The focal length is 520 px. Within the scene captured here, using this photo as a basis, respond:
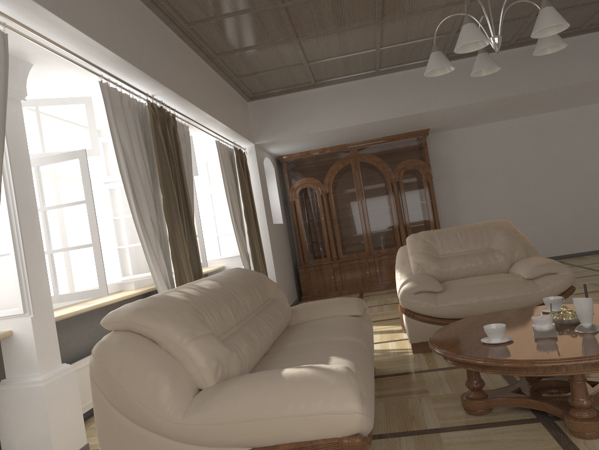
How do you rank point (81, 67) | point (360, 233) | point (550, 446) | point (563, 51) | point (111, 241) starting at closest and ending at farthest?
point (550, 446), point (81, 67), point (111, 241), point (563, 51), point (360, 233)

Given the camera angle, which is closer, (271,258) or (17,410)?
(17,410)

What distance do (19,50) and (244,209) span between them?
350 centimetres

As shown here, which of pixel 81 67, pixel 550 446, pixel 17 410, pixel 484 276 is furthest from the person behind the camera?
pixel 484 276

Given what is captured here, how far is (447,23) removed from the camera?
5.19 metres

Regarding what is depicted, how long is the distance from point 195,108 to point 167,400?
321 cm

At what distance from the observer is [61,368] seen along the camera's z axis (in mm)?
2929

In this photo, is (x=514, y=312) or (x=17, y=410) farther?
(x=514, y=312)

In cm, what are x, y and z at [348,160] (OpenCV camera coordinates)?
(76, -99, 802)

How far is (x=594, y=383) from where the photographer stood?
264 centimetres

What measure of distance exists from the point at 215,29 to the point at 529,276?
3.24 metres

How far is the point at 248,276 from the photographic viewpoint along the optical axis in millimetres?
3356

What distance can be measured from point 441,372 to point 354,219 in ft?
15.4

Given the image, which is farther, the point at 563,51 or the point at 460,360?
the point at 563,51

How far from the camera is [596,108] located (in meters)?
8.04

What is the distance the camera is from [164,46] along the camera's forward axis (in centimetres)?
396

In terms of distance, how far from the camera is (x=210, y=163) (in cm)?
684

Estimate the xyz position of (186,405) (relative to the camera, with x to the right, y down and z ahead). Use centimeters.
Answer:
(-41, 66, 190)

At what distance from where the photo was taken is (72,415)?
2928mm

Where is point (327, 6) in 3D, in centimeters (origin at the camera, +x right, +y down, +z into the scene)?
(24, -183, 434)

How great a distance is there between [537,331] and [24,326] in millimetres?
2650

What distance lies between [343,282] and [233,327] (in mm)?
5608

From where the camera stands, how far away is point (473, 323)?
299cm
